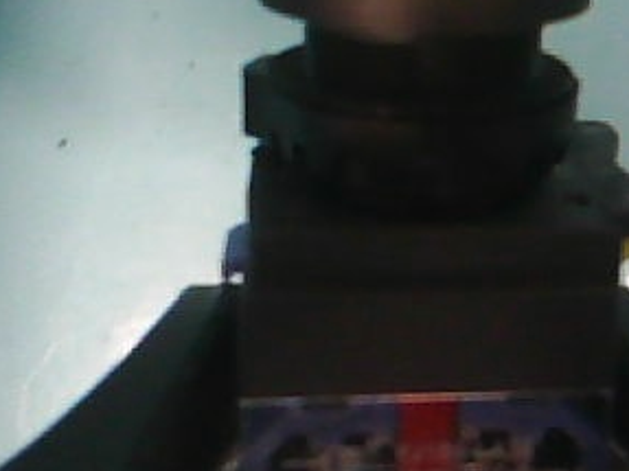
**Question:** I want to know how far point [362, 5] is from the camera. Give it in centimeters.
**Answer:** Depth: 8.4 cm.

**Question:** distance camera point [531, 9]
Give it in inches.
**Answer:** Looks like 3.3 in.

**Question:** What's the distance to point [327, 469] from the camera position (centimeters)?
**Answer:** Looks like 9.5 cm.

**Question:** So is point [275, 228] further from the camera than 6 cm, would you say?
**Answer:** Yes

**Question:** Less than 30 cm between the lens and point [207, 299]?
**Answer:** Yes

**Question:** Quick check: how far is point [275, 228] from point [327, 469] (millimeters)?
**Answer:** Close to 21 mm.

